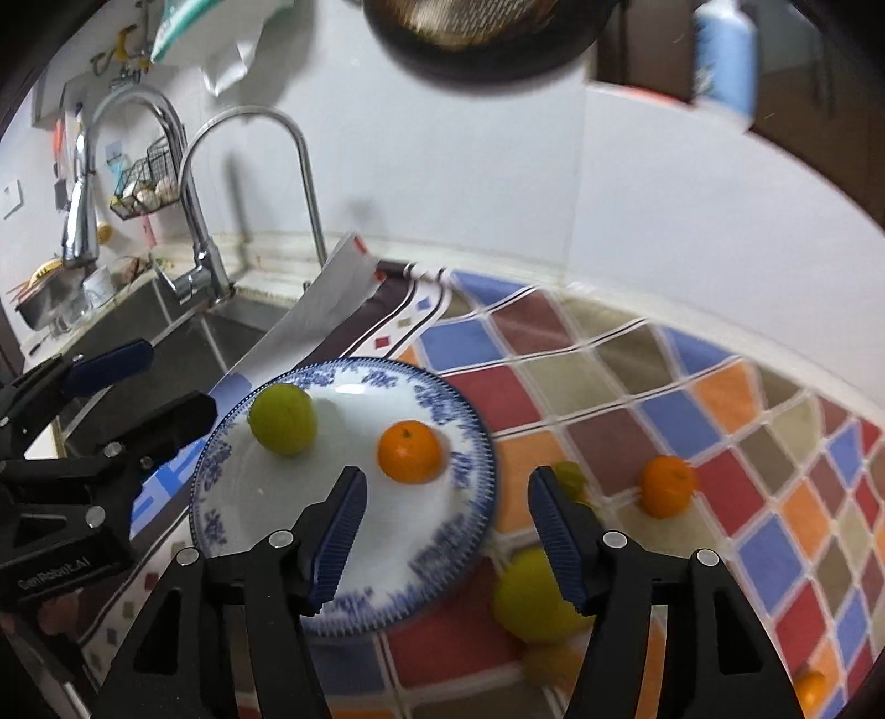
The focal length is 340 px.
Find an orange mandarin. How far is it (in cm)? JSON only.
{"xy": [410, 451], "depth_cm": 19.7}
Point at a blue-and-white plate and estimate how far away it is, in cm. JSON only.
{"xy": [470, 443], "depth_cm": 22.5}
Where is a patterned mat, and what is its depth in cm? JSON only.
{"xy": [692, 399], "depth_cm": 26.3}
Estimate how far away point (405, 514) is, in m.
0.196
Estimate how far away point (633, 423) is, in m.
0.246
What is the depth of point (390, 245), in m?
0.379
